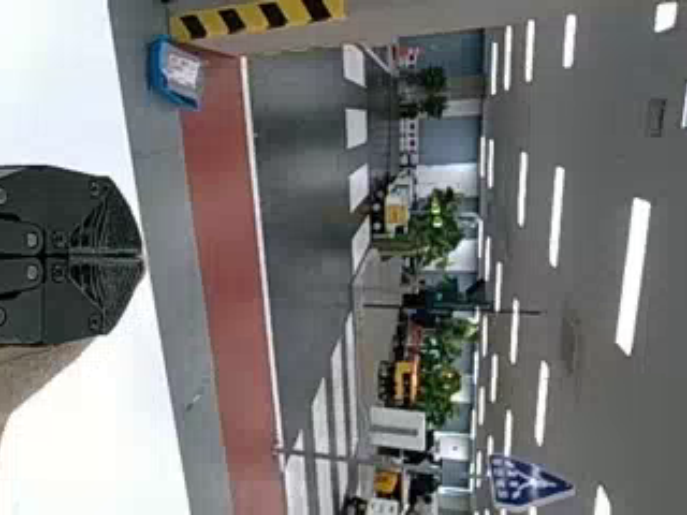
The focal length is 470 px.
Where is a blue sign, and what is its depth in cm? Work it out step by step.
Pixel: (529, 488)
Endpoints: (492, 483), (572, 483)
Span in pixels = 572 - 492 = 80 px
Physical span ≈ 48.9 cm
Depth = focal length × physical span / span in pixels = 470 × 48.9 / 80 = 287.3 cm
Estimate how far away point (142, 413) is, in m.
0.581
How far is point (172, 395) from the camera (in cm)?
212.6
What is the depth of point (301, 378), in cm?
431.4
